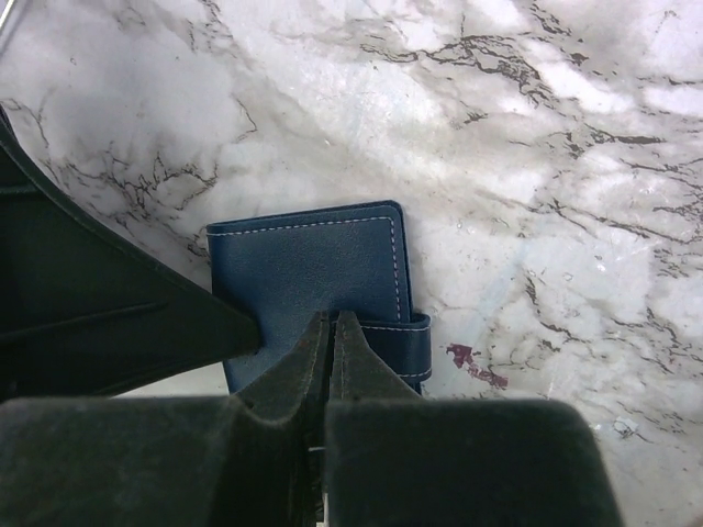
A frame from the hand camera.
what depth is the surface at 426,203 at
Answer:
15.8 centimeters
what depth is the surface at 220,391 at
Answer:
19.4 centimeters
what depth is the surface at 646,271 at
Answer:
14.3 centimeters
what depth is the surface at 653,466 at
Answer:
15.1 centimeters
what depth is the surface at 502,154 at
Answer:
14.9 centimeters
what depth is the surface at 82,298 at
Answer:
13.0 centimeters
